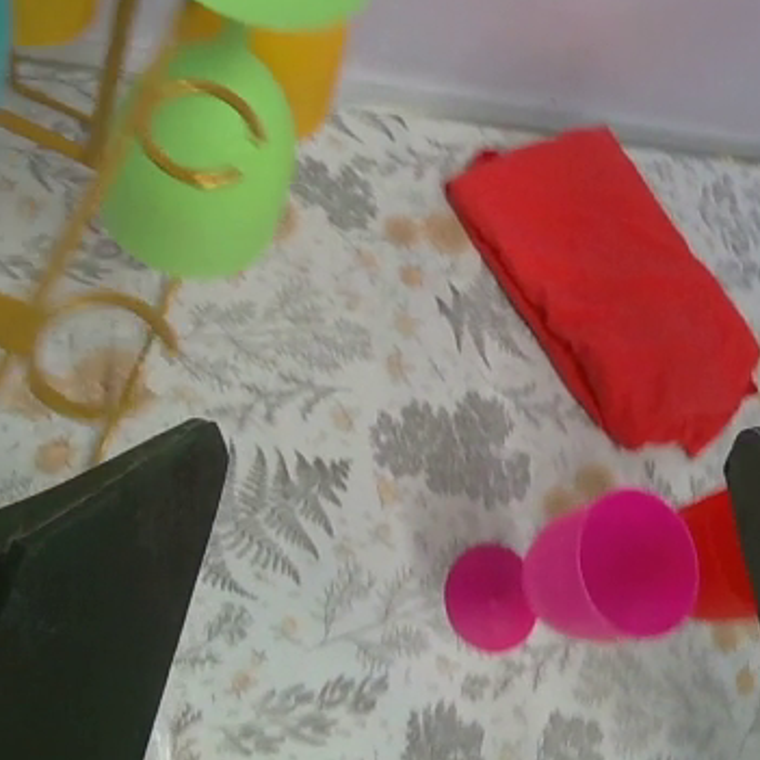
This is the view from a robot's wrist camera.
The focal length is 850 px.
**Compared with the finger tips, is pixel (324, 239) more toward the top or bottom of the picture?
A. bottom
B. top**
B

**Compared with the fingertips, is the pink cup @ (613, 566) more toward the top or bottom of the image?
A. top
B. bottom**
B

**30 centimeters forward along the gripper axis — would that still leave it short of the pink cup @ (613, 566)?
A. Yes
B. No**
B

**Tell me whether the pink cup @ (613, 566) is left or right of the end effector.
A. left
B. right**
B

